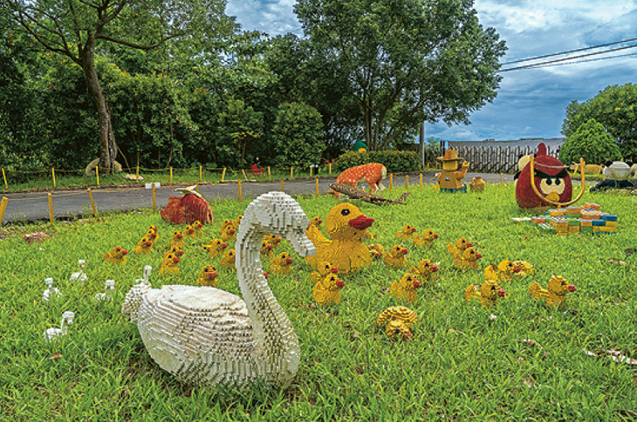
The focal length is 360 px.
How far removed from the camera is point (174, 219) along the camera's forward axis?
630 centimetres

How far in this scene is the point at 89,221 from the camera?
6.85m

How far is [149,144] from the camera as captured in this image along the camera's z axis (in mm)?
17469

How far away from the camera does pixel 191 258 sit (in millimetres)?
4352

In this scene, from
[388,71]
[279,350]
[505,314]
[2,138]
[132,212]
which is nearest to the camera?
[279,350]

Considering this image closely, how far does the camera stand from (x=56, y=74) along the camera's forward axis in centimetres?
1535

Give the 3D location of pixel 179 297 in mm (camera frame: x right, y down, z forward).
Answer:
(-834, 521, 2137)

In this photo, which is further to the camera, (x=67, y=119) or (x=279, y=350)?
(x=67, y=119)

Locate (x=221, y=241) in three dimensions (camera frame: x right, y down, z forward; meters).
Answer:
(-1.18, 0.36, 4.31)

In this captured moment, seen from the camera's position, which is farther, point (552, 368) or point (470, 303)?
point (470, 303)

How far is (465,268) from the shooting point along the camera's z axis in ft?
12.8

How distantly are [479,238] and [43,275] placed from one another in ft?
18.3

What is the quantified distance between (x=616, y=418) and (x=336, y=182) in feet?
24.1

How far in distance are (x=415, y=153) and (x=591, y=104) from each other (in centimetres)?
1028

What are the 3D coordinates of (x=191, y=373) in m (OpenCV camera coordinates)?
(-0.70, 0.90, 1.97)

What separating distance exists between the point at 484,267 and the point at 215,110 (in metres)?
18.1

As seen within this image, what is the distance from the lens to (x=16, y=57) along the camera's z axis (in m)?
13.7

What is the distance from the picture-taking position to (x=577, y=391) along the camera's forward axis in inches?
79.3

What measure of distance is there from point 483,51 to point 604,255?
19.8m

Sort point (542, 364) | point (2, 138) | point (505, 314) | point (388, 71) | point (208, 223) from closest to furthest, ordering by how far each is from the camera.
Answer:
point (542, 364) → point (505, 314) → point (208, 223) → point (2, 138) → point (388, 71)

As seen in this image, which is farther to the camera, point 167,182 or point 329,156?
point 329,156

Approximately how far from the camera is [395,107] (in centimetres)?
2427

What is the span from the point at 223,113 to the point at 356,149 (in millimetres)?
8354
